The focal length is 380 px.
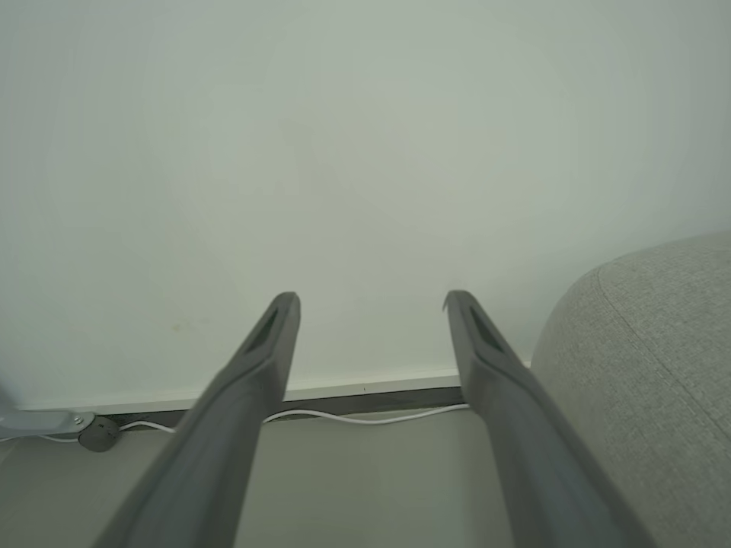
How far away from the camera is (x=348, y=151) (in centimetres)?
39.6

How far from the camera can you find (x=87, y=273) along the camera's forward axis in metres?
0.482

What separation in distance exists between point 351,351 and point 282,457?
0.177m

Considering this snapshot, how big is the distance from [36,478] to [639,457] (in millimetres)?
784

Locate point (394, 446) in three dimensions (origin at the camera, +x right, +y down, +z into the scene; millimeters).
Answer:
(39, 232, 507)

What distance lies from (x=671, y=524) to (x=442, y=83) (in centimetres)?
36.0

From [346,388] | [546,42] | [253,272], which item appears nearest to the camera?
[546,42]

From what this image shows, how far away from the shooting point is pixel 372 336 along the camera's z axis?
1.687 feet

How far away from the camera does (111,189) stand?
0.425 meters

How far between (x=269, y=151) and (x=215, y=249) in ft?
0.466

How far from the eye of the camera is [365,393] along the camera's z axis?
55.4 centimetres

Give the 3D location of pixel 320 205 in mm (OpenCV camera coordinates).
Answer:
(-50, -77, 426)

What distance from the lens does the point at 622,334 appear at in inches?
8.85

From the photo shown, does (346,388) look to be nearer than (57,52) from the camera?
No

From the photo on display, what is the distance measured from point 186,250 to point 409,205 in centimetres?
27.7

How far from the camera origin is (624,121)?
1.213 ft

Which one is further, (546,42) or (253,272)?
(253,272)

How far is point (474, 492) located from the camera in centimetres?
43.8

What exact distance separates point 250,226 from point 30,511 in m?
0.534

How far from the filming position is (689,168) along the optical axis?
38.7cm

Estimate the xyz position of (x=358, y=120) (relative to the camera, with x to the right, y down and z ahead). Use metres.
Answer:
(-0.007, -0.156, 0.381)

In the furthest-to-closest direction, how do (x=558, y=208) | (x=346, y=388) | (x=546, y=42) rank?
(x=346, y=388), (x=558, y=208), (x=546, y=42)

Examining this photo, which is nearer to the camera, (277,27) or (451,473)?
(277,27)
